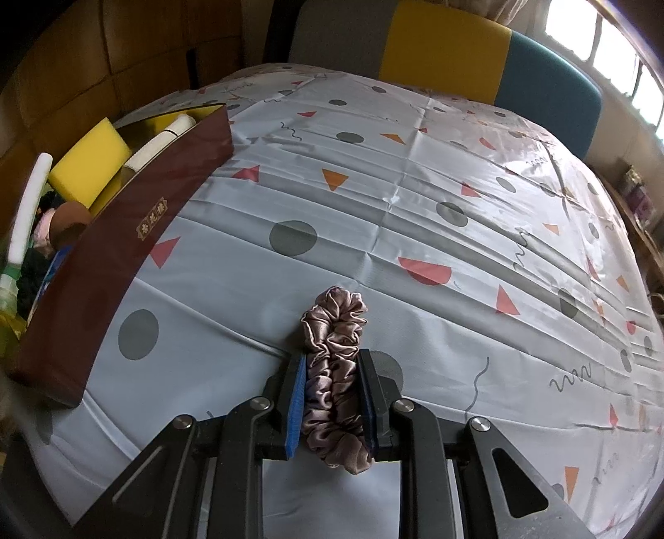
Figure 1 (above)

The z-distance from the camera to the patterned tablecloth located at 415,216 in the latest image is 18.5 centimeters.
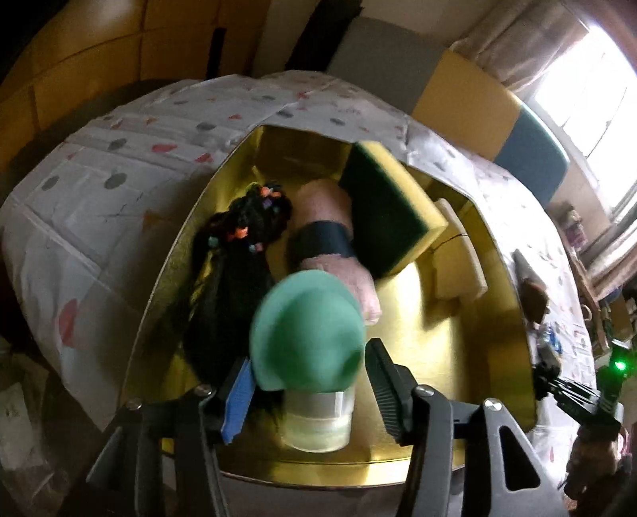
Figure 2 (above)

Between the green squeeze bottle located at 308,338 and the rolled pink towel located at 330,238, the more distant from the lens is the rolled pink towel.
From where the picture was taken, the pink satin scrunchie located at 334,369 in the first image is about 10.6 centimeters away.
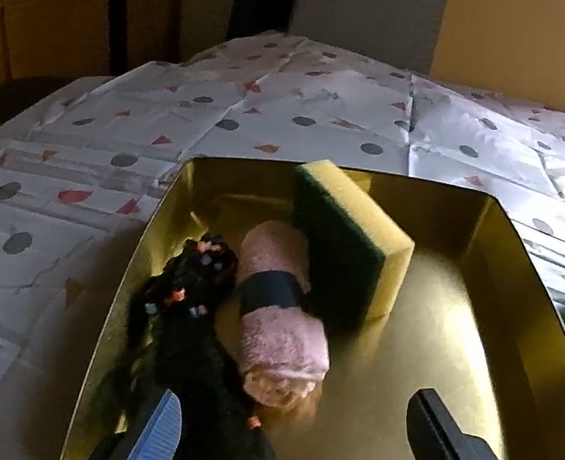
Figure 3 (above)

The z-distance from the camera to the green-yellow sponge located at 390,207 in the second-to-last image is 17.0 centimeters.
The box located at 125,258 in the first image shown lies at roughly 12.1 centimeters from the camera.
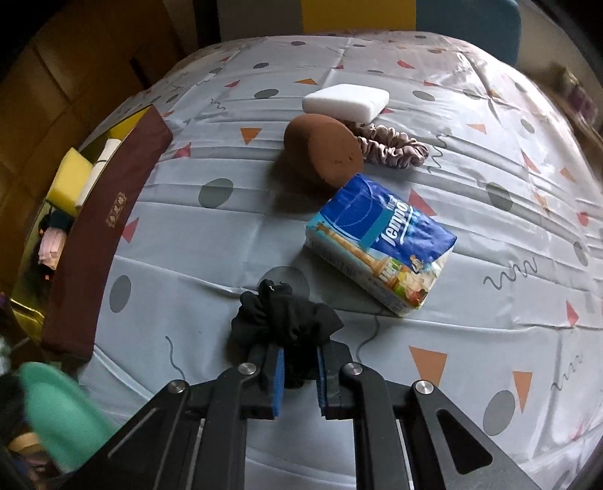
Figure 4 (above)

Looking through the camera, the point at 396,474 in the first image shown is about 9.3 centimeters away.
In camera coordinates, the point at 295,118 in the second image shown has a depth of 34.6 centimeters.
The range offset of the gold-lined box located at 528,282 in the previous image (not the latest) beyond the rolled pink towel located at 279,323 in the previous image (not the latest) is 4.0 centimeters.
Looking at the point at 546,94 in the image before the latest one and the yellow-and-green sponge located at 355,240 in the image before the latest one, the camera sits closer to the yellow-and-green sponge located at 355,240 in the image before the latest one.
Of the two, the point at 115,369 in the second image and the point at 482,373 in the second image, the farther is the point at 482,373 in the second image.
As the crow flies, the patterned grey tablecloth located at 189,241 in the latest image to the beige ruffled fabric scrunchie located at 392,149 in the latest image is 16.7 centimeters.
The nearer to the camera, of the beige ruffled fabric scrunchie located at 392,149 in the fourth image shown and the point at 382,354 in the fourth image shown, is the point at 382,354 in the fourth image shown.
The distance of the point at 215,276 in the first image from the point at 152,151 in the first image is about 13.4 centimeters.
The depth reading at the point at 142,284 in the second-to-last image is 26.2 centimeters.
